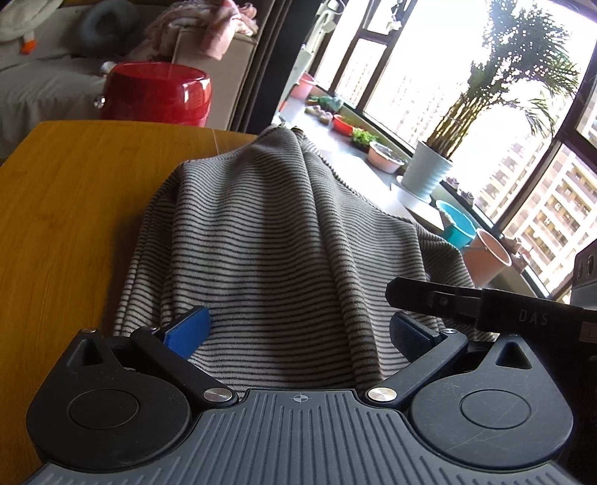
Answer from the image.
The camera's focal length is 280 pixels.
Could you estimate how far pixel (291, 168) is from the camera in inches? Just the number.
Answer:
8.3
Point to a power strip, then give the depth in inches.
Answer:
Power strip not found
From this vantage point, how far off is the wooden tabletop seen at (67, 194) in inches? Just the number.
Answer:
6.8
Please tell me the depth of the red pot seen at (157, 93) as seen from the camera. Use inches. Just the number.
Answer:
15.9
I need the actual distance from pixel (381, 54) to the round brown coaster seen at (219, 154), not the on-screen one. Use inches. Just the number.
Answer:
No round brown coaster visible
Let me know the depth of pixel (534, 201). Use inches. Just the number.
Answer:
54.5
